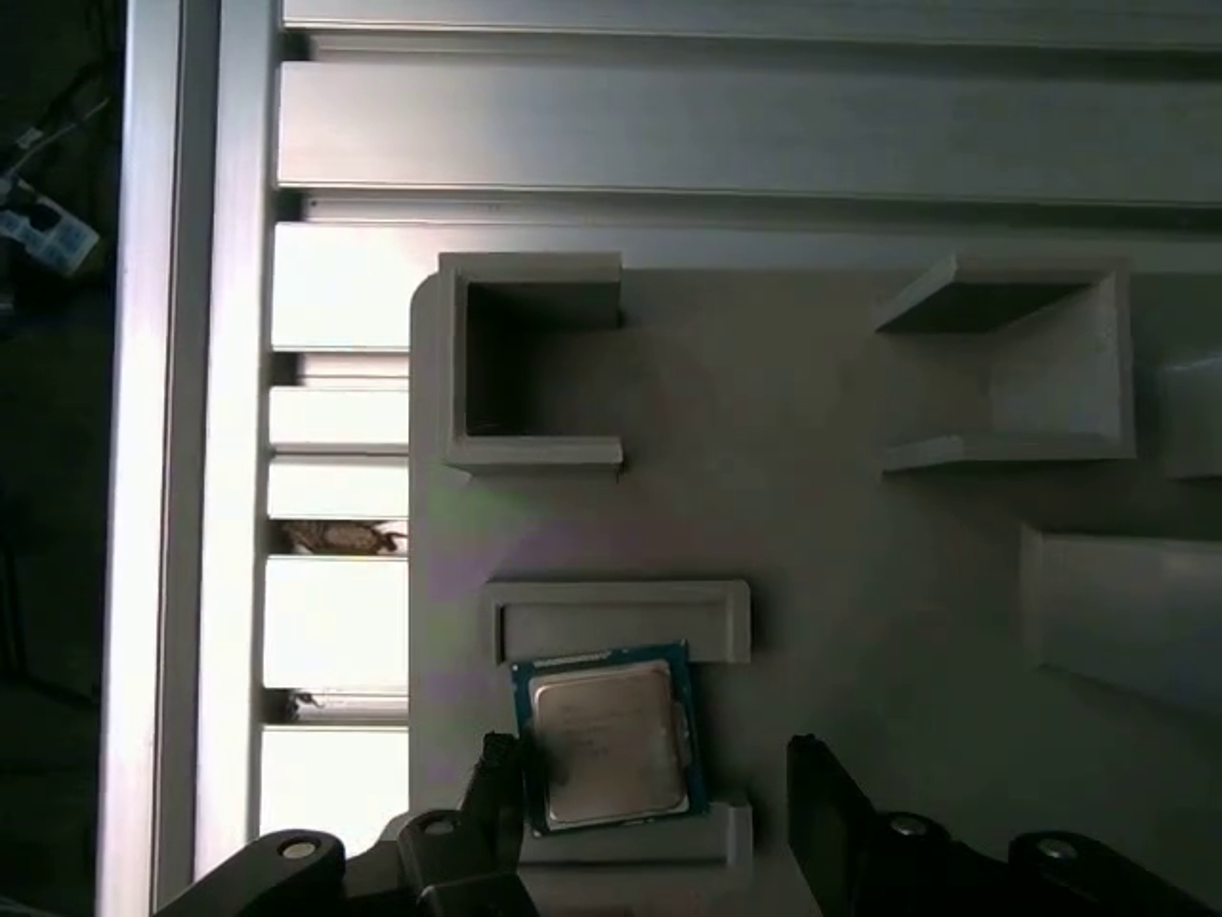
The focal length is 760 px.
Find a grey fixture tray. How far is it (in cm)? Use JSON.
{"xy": [1051, 371], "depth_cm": 15.1}
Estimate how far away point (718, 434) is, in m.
0.173
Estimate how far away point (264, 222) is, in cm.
17.9
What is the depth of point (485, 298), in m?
0.148
